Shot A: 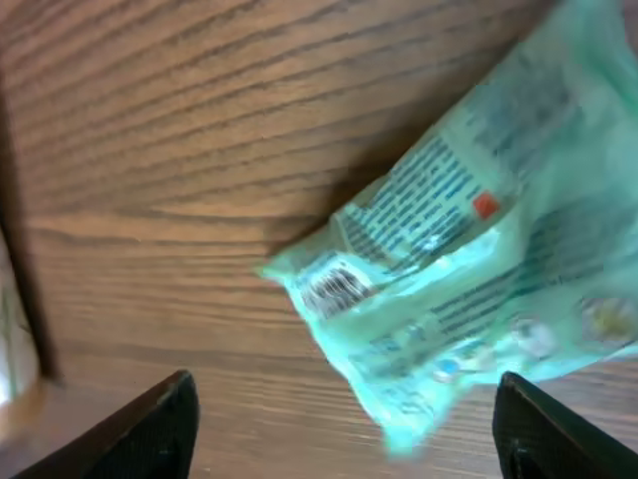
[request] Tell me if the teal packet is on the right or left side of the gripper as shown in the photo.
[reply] right
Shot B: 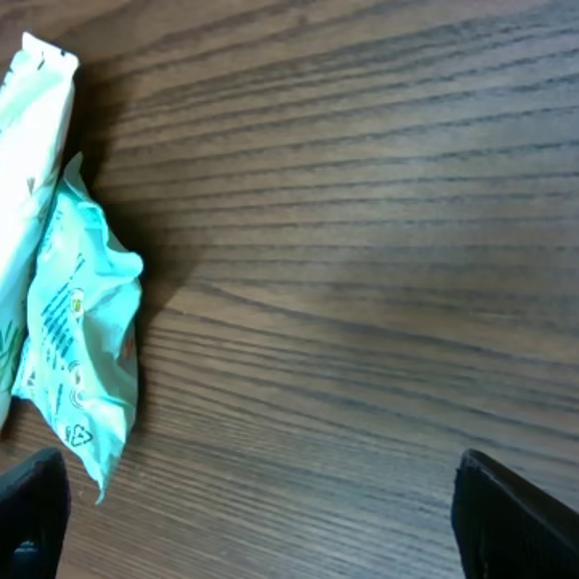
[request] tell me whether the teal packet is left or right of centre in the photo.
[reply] left
